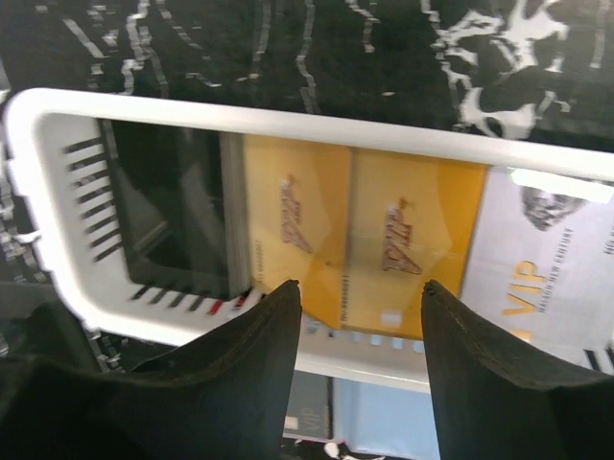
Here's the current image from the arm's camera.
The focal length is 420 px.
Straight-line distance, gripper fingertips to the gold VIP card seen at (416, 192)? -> 0.040m.
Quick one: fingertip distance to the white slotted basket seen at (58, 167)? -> 0.128m.
